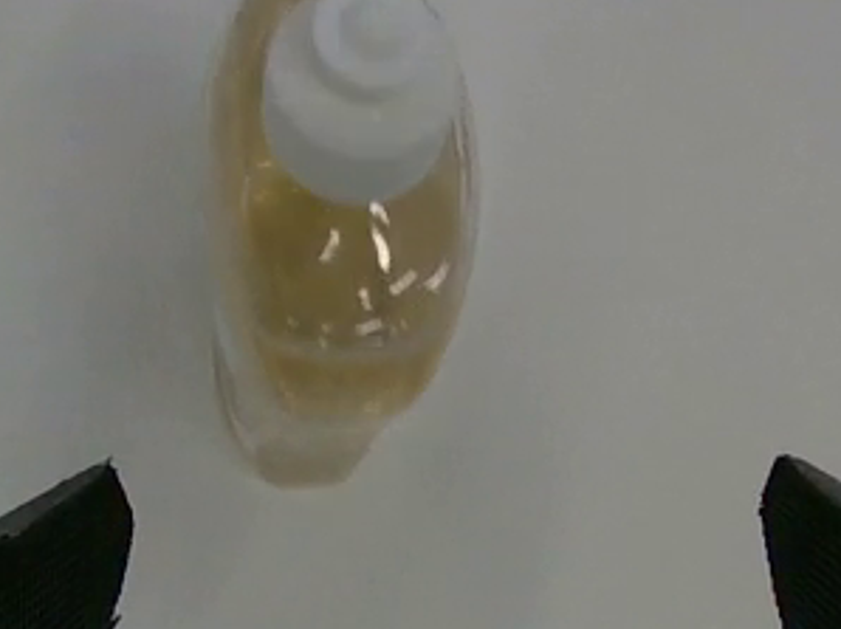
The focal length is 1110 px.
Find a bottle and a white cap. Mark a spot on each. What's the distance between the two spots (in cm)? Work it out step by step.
Bottle: pixel (342, 204), depth ≈ 18.5 cm
White cap: pixel (362, 66), depth ≈ 16.7 cm
Difference in the image plane ≈ 1.9 cm
Depth difference = 18.5 - 16.7 = 1.8 cm
Total distance = √(difference in the image plane² + depth difference²) = √(1.9² + 1.8²) = 2.6 cm
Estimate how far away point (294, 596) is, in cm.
32.3
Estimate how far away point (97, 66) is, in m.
0.35
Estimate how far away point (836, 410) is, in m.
0.37
